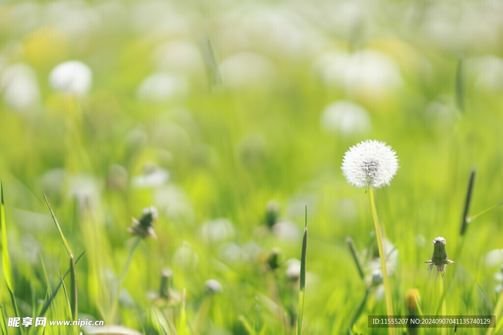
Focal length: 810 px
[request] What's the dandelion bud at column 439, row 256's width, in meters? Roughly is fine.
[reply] 0.02
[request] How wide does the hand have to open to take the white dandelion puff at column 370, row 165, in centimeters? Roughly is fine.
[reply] 4
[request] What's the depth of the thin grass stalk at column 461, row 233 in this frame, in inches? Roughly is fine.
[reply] 27
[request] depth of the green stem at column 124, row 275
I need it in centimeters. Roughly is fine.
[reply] 70
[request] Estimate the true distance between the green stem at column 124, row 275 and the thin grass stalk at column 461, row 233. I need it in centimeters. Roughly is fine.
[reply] 29
